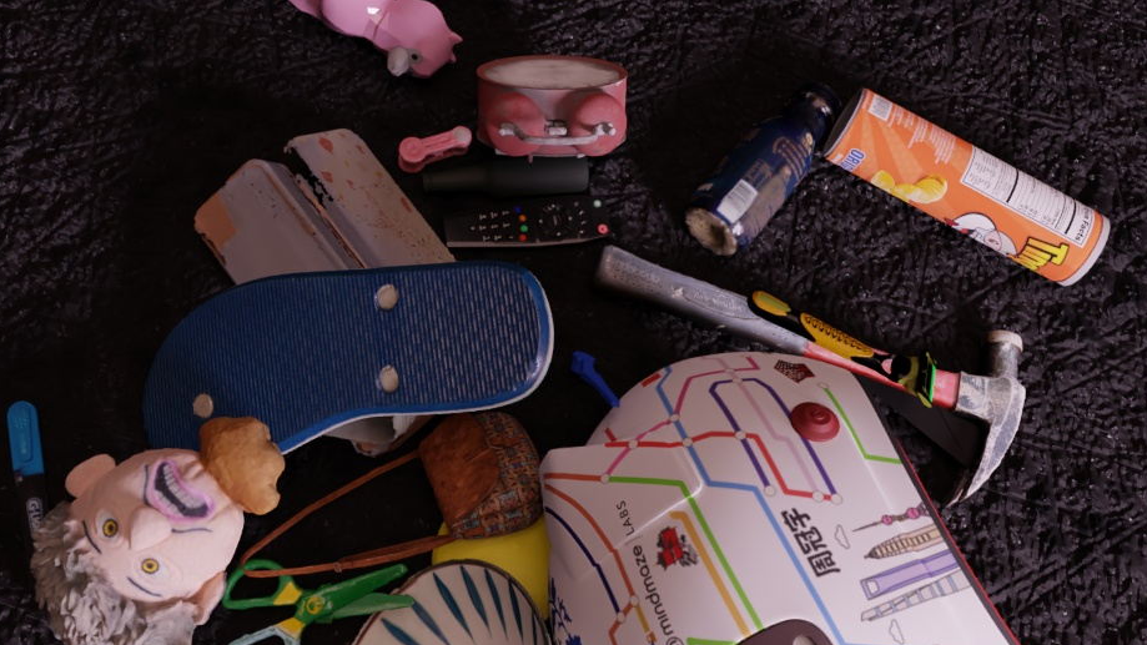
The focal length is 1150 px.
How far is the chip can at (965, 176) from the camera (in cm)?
89.3
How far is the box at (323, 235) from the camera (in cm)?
79.9
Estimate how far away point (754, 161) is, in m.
0.849
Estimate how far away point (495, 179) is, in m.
0.835
